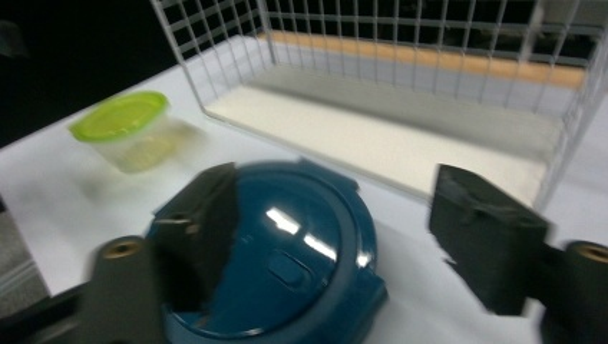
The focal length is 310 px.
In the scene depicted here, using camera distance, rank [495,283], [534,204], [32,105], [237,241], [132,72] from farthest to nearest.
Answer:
[132,72], [32,105], [534,204], [237,241], [495,283]

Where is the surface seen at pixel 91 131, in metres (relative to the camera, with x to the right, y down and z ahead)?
(-0.234, -0.045, 0.341)

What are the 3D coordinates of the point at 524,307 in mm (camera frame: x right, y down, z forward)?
(50, 31, 70)

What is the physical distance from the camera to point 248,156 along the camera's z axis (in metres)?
0.36

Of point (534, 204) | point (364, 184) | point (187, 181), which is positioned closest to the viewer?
point (534, 204)

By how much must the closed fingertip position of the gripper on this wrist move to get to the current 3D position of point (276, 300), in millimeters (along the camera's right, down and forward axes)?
(-22, 57, 42)

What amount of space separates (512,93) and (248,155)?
310 millimetres

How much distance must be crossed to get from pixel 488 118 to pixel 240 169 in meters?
0.26

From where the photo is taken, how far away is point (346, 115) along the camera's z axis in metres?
0.36

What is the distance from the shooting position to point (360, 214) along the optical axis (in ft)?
0.61

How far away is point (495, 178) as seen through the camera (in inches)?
10.18

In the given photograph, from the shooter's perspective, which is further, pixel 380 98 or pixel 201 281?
pixel 380 98

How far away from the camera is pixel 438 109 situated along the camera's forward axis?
13.61 inches

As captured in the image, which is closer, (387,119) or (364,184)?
(364,184)

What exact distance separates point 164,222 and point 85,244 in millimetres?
295

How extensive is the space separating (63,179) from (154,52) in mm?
426

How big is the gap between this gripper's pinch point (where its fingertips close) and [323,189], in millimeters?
92

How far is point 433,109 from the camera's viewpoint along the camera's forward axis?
34.7 centimetres

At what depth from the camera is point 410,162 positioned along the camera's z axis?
290mm

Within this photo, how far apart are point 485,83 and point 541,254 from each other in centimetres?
35.3

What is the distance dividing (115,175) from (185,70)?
0.16m

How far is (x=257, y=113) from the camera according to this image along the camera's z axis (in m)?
0.40

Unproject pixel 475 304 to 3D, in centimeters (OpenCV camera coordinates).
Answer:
(11.2, 8.6, 20.1)

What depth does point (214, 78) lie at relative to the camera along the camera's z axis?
0.54 metres

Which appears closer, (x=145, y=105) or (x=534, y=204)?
(x=534, y=204)

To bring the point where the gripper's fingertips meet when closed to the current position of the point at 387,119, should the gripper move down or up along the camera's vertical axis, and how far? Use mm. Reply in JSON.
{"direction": "up", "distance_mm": 64}

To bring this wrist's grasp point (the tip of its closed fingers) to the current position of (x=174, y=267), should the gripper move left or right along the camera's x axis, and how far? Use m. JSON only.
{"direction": "left", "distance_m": 0.038}
